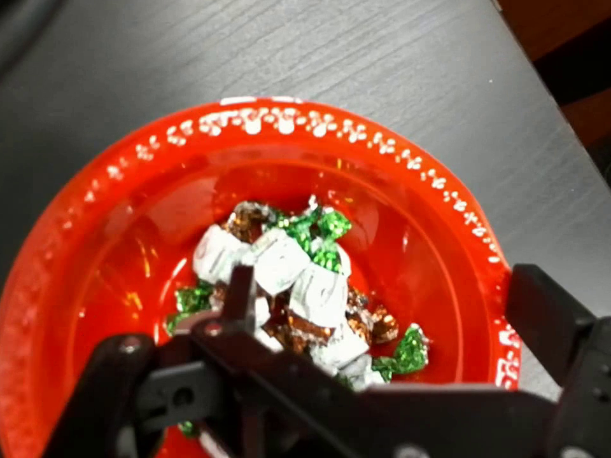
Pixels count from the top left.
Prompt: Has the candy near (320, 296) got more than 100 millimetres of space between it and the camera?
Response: Yes

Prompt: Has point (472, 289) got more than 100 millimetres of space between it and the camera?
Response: Yes

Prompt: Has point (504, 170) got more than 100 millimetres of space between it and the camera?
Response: Yes

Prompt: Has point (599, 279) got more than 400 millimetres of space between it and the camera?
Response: No

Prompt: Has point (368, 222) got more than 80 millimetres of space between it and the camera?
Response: Yes

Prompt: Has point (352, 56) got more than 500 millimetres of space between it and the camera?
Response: No

